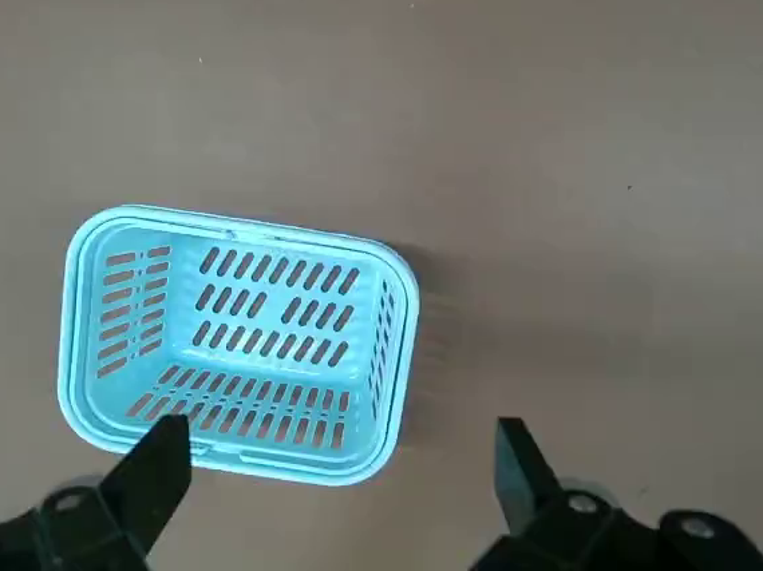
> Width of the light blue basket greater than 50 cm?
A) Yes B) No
B
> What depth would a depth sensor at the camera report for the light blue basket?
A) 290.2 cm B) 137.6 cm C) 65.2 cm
C
